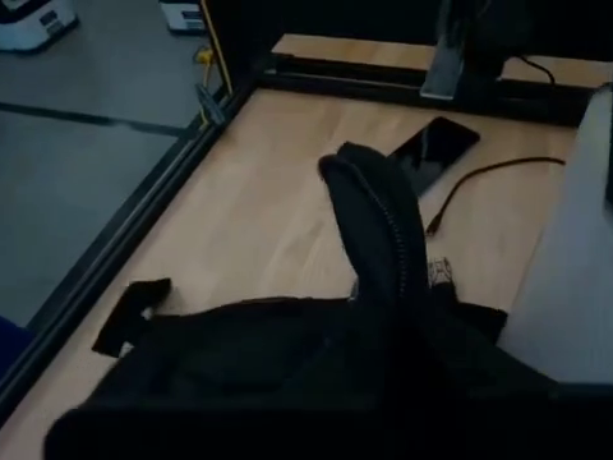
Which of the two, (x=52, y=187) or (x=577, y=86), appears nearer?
(x=577, y=86)

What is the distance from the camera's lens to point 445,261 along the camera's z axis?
1.499 feet

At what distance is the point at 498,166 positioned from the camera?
53.3 cm

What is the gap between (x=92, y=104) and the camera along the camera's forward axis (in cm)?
270.9

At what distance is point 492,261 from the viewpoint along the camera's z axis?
447mm

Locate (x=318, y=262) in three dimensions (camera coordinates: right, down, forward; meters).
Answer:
(0.015, 0.038, 0.485)

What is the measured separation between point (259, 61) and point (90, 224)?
158.1 centimetres

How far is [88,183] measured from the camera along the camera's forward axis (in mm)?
2211

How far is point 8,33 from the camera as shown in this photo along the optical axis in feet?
10.192

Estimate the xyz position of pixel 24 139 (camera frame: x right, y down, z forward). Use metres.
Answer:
(-1.622, -0.521, 2.543)

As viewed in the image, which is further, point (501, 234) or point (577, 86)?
point (577, 86)

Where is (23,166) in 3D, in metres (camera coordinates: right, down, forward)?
(-1.519, -0.340, 2.369)

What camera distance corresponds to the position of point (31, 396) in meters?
0.437

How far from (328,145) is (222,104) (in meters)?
0.201

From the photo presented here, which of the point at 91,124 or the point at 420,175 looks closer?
the point at 420,175

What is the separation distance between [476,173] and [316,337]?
1.153ft

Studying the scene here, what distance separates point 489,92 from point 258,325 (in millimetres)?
498

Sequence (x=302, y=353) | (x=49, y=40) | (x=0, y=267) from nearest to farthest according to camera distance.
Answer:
(x=302, y=353), (x=0, y=267), (x=49, y=40)

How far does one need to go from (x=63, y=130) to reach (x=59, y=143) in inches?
4.96

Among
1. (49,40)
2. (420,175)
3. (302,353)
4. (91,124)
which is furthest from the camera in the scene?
(49,40)

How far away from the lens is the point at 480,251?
18.03 inches

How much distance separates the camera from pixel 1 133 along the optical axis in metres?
2.612

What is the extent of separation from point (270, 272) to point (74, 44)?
141.64 inches
